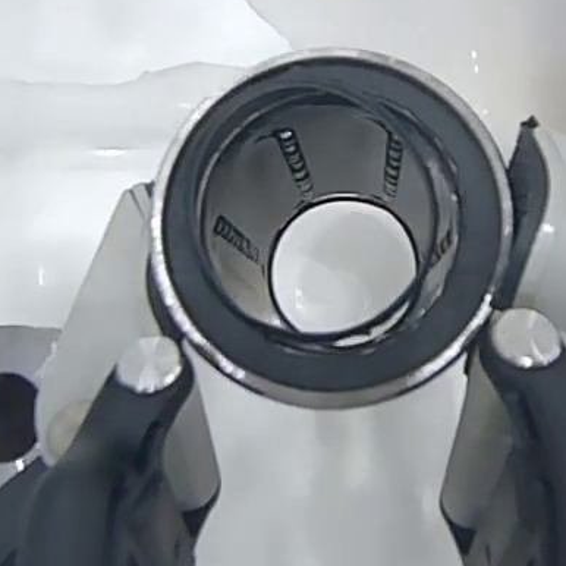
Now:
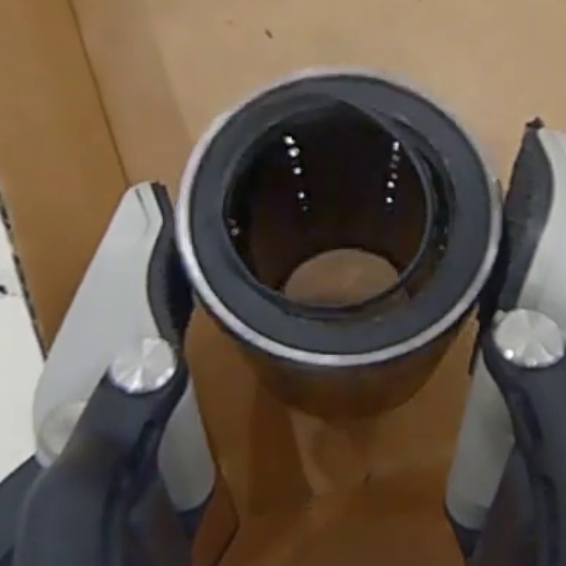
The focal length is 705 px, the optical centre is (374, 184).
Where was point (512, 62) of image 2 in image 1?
out of view
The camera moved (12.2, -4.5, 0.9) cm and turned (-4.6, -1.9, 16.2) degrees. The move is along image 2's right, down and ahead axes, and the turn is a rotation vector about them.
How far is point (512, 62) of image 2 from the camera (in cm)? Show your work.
In image 1: out of view, so can't triangulate
Depth by eye ≈ 18.4 cm
